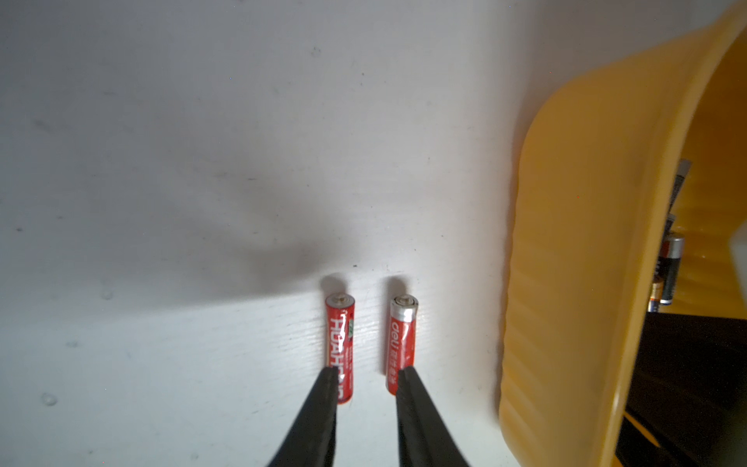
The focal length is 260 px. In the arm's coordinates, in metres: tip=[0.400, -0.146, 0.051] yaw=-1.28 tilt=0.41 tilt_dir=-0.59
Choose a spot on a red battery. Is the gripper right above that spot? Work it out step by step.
Red battery: at (341, 304)
Going straight down, the gripper lands at: (354, 339)
Gap right in the image ~ -0.006 m
Gap up in the image ~ 0.015 m
Image right, in the arm's axes = (cos(yaw), sin(yaw)) = (cos(-1.28), sin(-1.28)) = (0.287, -0.958)
Image up, in the arm's axes = (-sin(yaw), cos(yaw)) = (0.958, 0.287)
Move = gap right * image right + gap up * image up = -0.006 * (0.287, -0.958) + 0.015 * (0.958, 0.287) = (0.013, 0.010) m
Goal = tip + move = (0.400, -0.146) + (0.013, 0.010) = (0.413, -0.136) m
Length of the move = sqrt(0.013**2 + 0.010**2) = 0.016 m
Lined up (within 0.02 m)? 0.016 < 0.02, so yes
